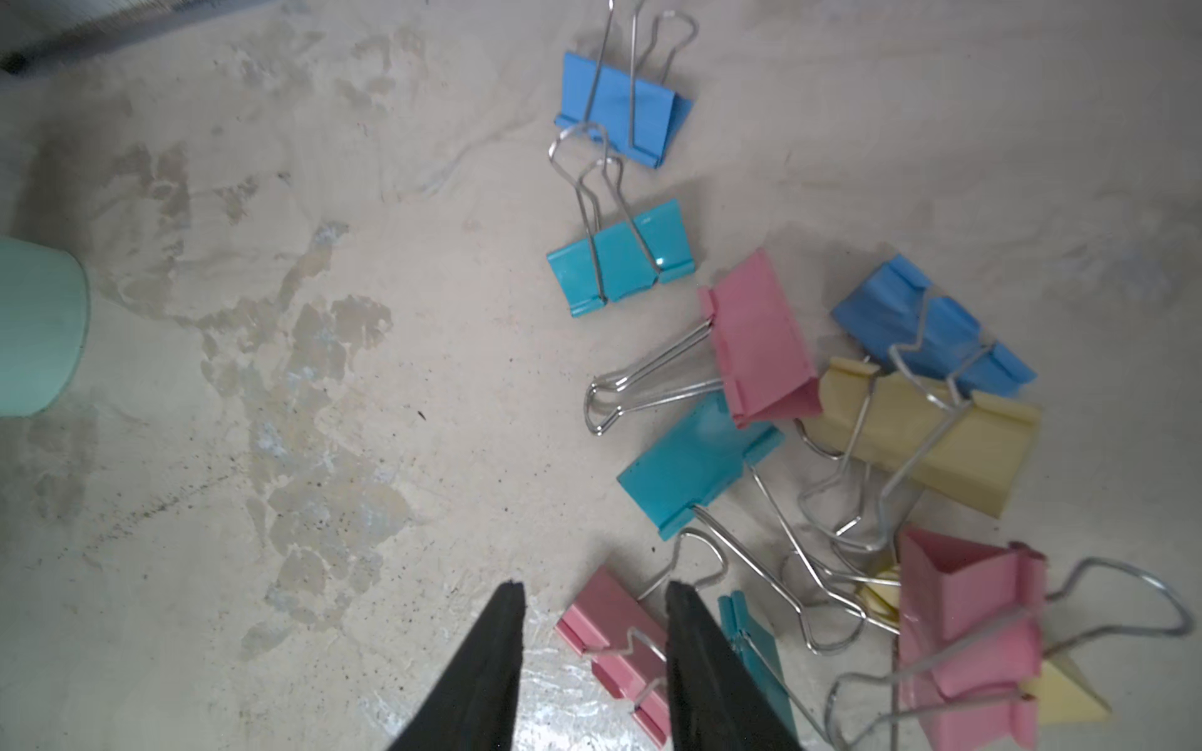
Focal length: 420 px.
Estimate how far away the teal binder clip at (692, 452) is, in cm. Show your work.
Physical size ≈ 2.5 cm
Endpoints: (671, 428), (724, 489)
Size in the image = √((724 − 671)² + (489 − 428)²) = 81 px
Depth = focal length × physical size / size in the image = 420 × 2.5 / 81 = 13.0 cm
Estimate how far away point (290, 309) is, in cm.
22.2
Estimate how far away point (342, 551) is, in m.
0.196
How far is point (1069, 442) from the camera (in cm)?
12.7
